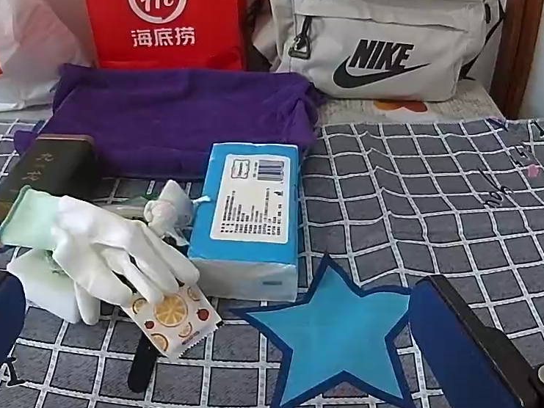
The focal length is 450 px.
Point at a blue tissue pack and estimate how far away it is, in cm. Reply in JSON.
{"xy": [243, 247], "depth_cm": 36.0}
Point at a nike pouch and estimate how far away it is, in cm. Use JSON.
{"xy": [361, 38], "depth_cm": 60.3}
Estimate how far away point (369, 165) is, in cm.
51.8
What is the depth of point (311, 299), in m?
0.373
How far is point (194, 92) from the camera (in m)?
0.665
